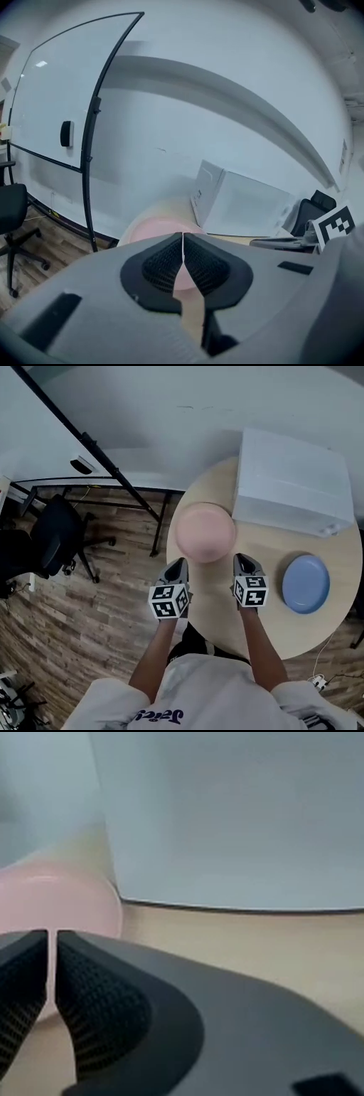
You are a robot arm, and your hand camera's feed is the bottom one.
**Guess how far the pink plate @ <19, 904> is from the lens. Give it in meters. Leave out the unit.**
0.298

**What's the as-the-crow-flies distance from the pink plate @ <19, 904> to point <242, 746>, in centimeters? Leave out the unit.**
31.5

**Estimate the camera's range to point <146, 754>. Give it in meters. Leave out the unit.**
0.182

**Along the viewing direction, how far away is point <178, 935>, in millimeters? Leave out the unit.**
293

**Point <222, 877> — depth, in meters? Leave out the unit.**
0.266

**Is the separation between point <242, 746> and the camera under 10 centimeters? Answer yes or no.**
no

